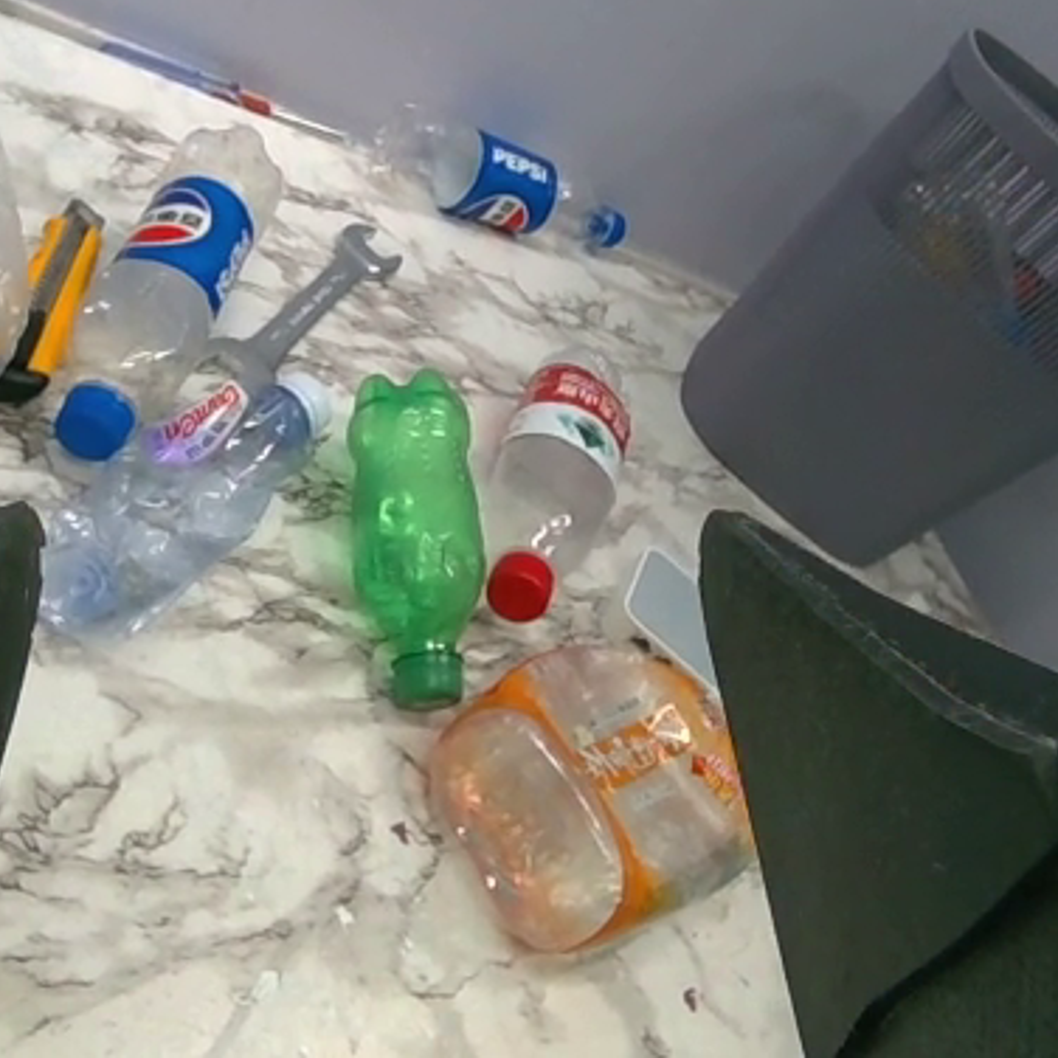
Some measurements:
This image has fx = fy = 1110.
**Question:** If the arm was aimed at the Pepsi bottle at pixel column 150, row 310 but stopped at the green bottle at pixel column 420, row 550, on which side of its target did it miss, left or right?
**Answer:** Right.

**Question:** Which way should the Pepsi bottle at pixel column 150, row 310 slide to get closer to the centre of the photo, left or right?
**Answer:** Right.

